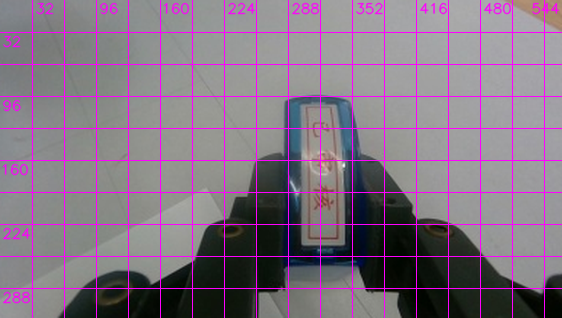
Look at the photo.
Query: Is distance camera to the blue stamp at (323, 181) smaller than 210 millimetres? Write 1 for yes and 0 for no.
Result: 1
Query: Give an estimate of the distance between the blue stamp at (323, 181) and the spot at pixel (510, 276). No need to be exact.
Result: 156 millimetres
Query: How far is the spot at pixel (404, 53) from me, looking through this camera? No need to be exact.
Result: 274 millimetres
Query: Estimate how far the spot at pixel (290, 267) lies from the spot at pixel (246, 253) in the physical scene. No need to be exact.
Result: 27 millimetres
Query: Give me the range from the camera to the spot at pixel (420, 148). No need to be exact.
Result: 222 millimetres
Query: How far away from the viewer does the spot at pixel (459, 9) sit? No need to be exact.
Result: 306 millimetres
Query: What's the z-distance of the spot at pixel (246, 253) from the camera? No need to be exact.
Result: 64 millimetres
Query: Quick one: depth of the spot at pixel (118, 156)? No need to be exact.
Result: 225 millimetres
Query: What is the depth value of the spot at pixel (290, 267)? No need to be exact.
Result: 87 millimetres
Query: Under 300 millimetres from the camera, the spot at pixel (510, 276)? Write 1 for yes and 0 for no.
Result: 1
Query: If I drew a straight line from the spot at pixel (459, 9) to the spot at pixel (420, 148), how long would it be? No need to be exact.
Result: 179 millimetres
